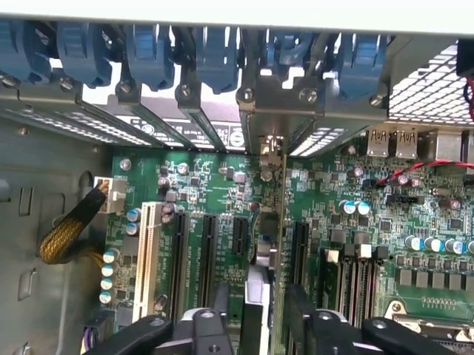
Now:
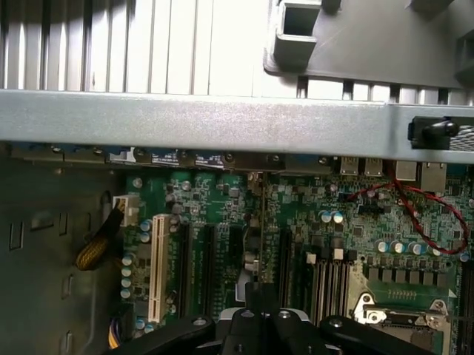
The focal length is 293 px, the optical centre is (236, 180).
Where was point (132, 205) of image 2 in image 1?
[118, 189]
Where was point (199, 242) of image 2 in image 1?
[197, 236]
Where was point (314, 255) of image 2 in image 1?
[336, 252]
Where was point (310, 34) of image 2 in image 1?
out of view
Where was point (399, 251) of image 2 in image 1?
[436, 249]
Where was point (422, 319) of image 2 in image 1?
[465, 334]
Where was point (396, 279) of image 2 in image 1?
[433, 283]
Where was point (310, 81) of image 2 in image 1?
hidden
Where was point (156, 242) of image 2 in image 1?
[145, 235]
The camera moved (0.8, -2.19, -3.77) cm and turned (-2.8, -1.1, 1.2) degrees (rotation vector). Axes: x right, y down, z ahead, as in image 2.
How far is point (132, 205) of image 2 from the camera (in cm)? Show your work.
Match in image 1: (118, 189)
Lens distortion: small
With the camera's turn undone = (118, 189) rotated by (2.8, 1.1, -1.2) degrees = (125, 177)
Shift in y = 177 - 205 = -28 px
Pixels from centre = 177 - 180 = -3 px
Depth = (focal length · move down - pixels from centre · move ahead) / shift = (293 · (-2.19) - (-3) · (-3.77)) / (-28) = (-641.67 - 11.31) / (-28) = -652.98 / (-28) = 23.3 cm
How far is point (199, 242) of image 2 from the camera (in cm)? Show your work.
Match in image 1: (197, 236)
Lens distortion: small
With the camera's turn undone = (197, 236) rotated by (2.8, 1.1, -1.2) degrees = (204, 222)
Shift in y = 222 - 242 = -20 px
Pixels from centre = 222 - 180 = 42 px
Depth = (focal length · move down - pixels from centre · move ahead) / shift = (293 · (-2.19) - 42 · (-3.77)) / (-20) = (-641.67 - (-158.34)) / (-20) = -483.33 / (-20) = 24.2 cm
